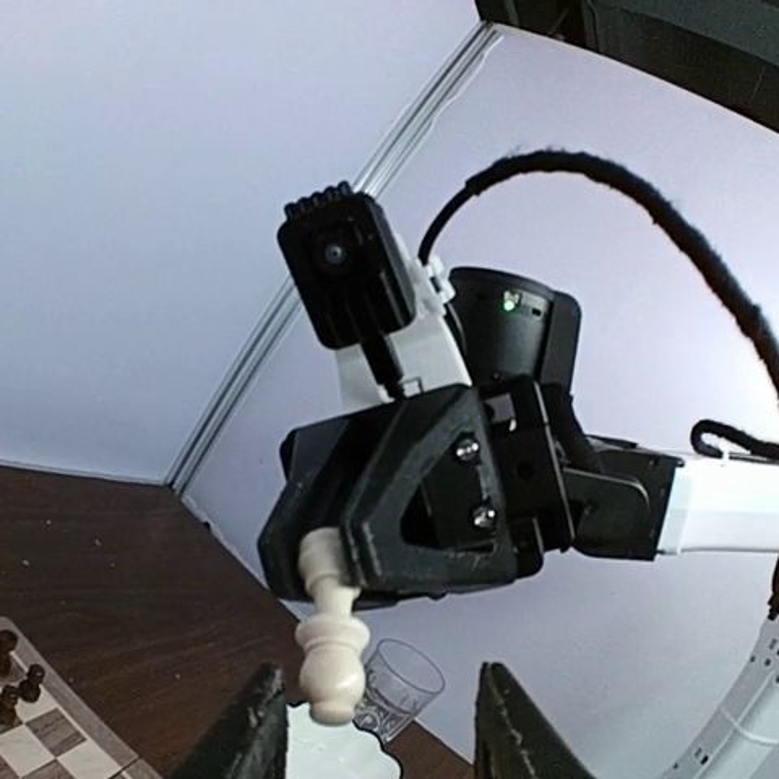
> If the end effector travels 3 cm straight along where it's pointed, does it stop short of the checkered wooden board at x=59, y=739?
Yes.
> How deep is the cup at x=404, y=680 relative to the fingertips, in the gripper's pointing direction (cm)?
26.9
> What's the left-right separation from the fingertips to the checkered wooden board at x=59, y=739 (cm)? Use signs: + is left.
+19.8
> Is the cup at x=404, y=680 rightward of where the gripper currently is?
Yes.
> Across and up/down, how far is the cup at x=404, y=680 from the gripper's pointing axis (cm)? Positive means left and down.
(-2.2, +35.6)
